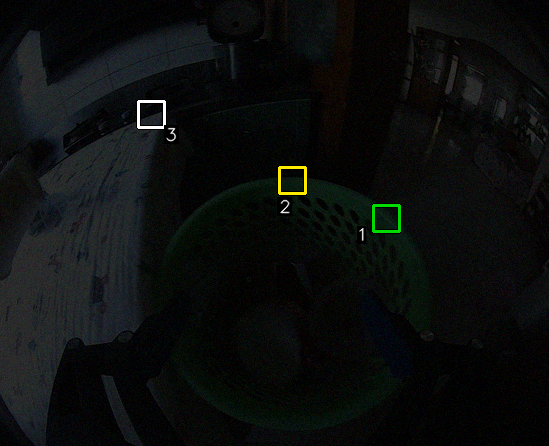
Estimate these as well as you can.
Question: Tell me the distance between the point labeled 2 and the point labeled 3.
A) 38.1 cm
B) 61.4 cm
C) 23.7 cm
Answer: B

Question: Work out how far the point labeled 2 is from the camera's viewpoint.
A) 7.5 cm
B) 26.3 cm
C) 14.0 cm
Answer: B

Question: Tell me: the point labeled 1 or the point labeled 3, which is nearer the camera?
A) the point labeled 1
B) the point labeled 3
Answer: A

